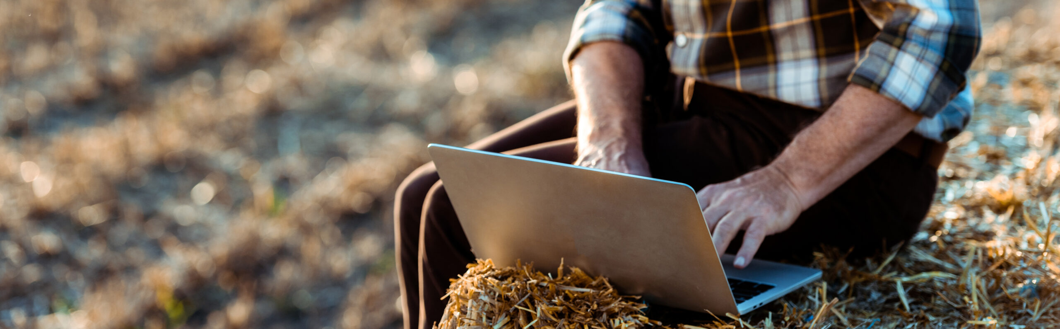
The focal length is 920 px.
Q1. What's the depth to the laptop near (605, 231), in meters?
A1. ~0.991 m

